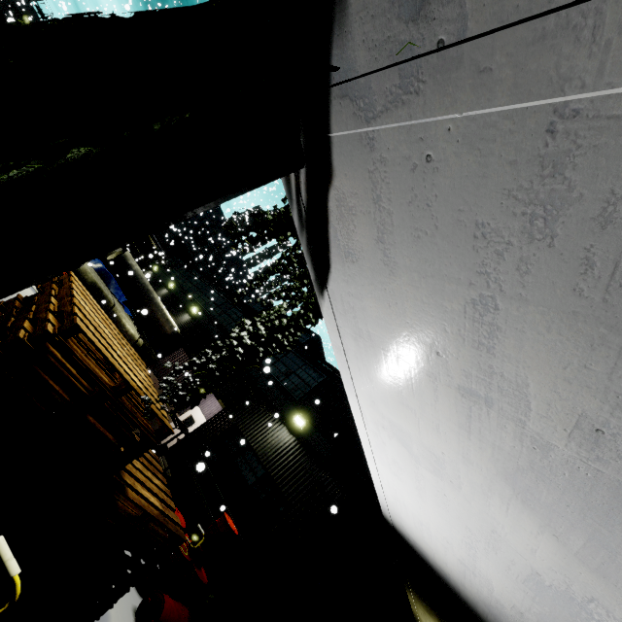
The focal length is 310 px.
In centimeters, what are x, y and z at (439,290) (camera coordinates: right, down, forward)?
(91, -15, 219)

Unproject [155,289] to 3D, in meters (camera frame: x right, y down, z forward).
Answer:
(-12.52, -1.75, 24.95)

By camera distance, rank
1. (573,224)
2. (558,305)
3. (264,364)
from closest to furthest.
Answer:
1. (573,224)
2. (558,305)
3. (264,364)

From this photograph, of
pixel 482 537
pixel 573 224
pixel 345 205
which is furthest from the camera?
pixel 482 537

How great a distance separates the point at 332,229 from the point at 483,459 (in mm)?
2513

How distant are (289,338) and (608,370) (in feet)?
9.63

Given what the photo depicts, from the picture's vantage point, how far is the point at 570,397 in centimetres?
182

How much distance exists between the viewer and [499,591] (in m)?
4.18

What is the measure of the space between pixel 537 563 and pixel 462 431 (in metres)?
1.58

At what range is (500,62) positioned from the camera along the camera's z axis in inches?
50.3

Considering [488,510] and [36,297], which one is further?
[36,297]

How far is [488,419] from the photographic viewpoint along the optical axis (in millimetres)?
2506

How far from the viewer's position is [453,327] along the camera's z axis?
2.27 metres

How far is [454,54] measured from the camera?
1388mm

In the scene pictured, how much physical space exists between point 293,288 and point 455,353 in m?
1.89

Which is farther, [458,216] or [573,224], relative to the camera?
[458,216]

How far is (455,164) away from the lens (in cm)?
164

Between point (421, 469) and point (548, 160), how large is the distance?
3933 millimetres

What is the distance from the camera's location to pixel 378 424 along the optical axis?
4461 millimetres

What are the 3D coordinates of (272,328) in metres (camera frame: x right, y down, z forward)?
(-0.46, 0.21, 3.75)

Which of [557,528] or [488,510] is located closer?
[557,528]

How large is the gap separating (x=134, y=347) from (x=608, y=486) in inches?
769

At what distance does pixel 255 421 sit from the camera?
11531 millimetres
